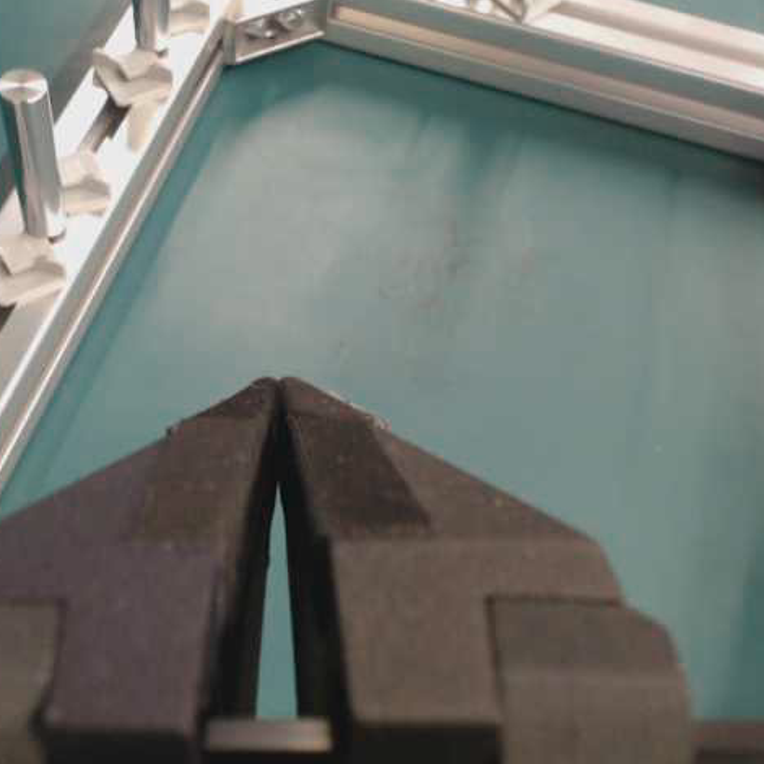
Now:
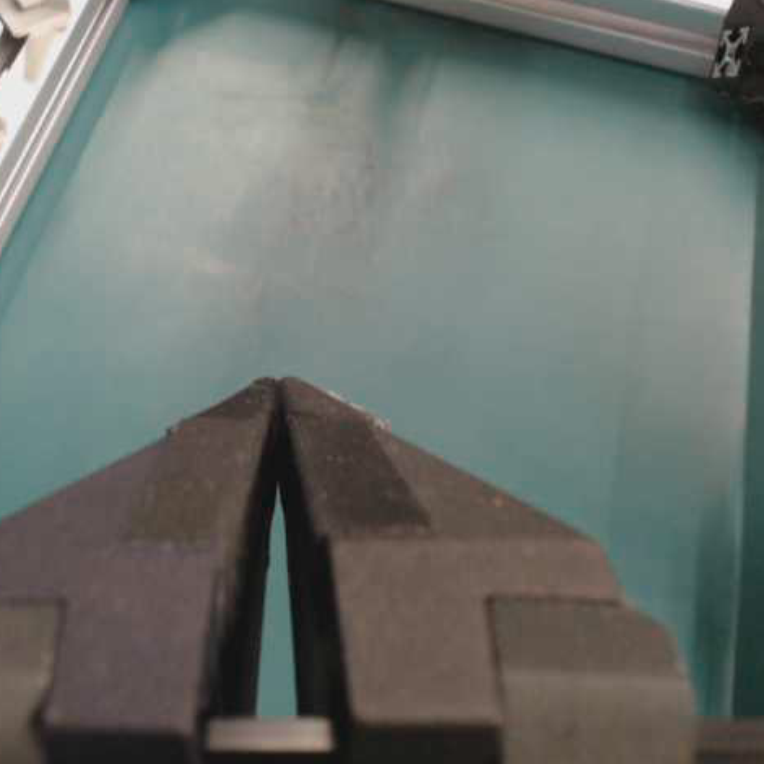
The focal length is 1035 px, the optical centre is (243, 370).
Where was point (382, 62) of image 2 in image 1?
[466, 140]
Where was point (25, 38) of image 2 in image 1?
[128, 107]
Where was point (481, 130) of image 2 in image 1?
[563, 210]
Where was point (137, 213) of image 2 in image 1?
[227, 279]
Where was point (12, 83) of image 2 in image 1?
[115, 150]
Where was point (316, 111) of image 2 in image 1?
[401, 186]
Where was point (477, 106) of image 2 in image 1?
[558, 186]
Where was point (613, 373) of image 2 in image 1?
[693, 455]
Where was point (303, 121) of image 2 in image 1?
[388, 195]
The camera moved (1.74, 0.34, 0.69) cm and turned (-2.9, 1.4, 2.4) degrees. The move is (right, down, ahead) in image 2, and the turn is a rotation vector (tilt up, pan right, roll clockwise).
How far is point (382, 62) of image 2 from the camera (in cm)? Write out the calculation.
Match in image 1: (466, 140)
Lens distortion: small
Corrected for the turn = (466, 140) rotated by (2.9, -1.4, -2.4) degrees = (431, 77)
Parallax in x = 431 - 382 = 49 px
Pixels from centre = 431 - 243 = 188 px
Depth = (focal length × move right - pixels from centre × move ahead) / parallax = (1035 × 1.74 - 188 × 0.69) / 49 = (1800.9 - 129.72) / 49 = 1671.18 / 49 = 34.1 cm
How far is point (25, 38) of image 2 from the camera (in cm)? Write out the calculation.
Match in image 1: (128, 107)
Lens distortion: small
Corrected for the turn = (128, 107) rotated by (2.9, -1.4, -2.4) degrees = (88, 55)
Parallax in x = 88 - 25 = 63 px
Pixels from centre = 88 - 243 = -155 px
Depth = (focal length × move right - pixels from centre × move ahead) / parallax = (1035 × 1.74 - (-155) × 0.69) / 63 = (1800.9 - (-106.95)) / 63 = 1907.85 / 63 = 30.3 cm
